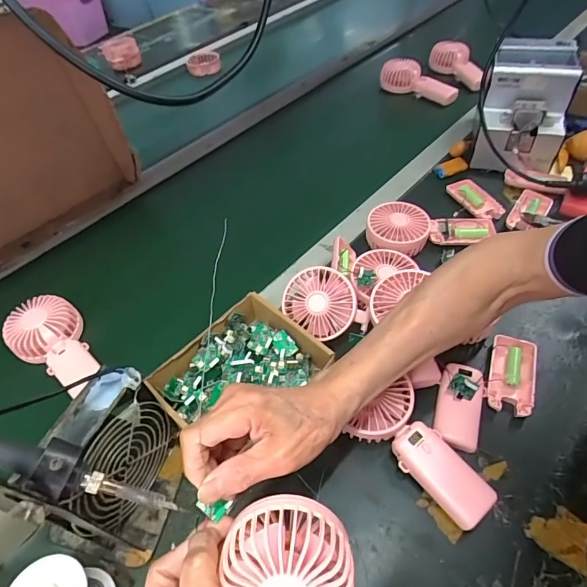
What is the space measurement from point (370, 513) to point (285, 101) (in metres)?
0.835

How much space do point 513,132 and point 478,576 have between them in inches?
23.31

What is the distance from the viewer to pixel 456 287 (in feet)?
1.189

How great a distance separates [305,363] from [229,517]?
7.64 inches

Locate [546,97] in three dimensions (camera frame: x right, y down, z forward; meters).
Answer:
(0.386, -0.298, 0.628)

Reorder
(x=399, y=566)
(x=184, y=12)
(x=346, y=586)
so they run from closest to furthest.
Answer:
1. (x=346, y=586)
2. (x=399, y=566)
3. (x=184, y=12)

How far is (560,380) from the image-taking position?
458 millimetres

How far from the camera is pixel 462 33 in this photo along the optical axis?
1.215 m

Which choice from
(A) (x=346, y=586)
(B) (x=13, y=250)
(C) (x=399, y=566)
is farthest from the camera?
(B) (x=13, y=250)

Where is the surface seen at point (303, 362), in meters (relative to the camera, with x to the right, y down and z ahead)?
(0.011, 0.078, 0.465)

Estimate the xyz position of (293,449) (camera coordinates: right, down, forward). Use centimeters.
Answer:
(0.0, 10.8, 28.7)

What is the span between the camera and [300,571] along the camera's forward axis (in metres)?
0.254

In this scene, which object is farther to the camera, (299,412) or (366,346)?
(366,346)

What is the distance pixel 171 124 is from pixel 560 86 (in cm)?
94.2

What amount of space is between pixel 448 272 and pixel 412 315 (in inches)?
2.23

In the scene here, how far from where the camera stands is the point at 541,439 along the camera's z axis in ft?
1.376

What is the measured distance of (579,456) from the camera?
0.405 m

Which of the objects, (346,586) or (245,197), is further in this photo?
(245,197)

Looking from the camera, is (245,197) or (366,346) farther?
(245,197)

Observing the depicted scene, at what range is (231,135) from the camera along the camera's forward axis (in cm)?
84.7

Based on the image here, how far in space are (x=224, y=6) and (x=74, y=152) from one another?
88.3 cm

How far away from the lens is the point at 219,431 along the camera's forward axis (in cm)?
27.7

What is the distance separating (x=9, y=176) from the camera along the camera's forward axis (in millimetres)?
656
